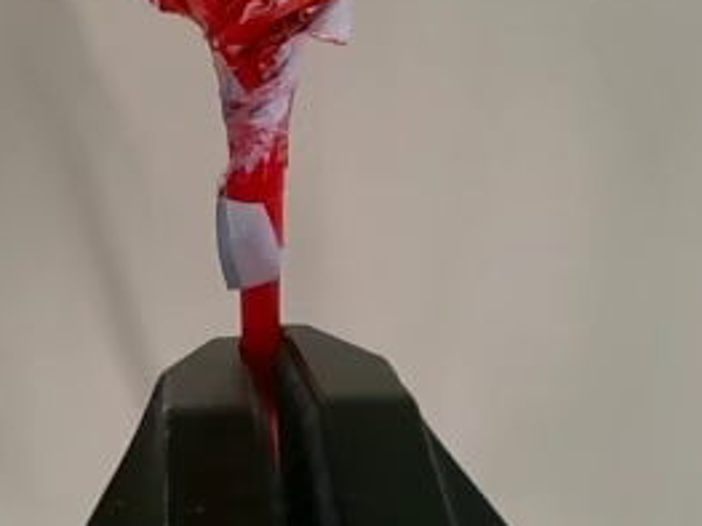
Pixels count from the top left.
**Let me know the depth of the point at [391, 393]. Measure in centimetres. Digits only.**
8.0

**Given the point at [364, 439] and the point at [46, 177], return the one farther from the camera.**
point at [46, 177]

**Which is farther away in this picture, the point at [262, 380] or the point at [337, 495]?**
point at [262, 380]

**Calculate the distance from the point at [391, 393] to the point at [196, 492]. Measure in centimetres. Digits only.**
1.8

**What's the straight distance from the point at [337, 495] over to the point at [46, 177]? Measure in centimetres. Digits only.**
7.1

**The point at [177, 420] — depth? Measure in centimetres. Digits only.**
7.5

**How far is the point at [196, 492] from where the picture was taken? Measure in centimetres. Digits only.**
6.8

**Compute the norm of the vector from the point at [177, 420] to the point at [364, 439]. Measure in centimetres. Digits only.**
1.3

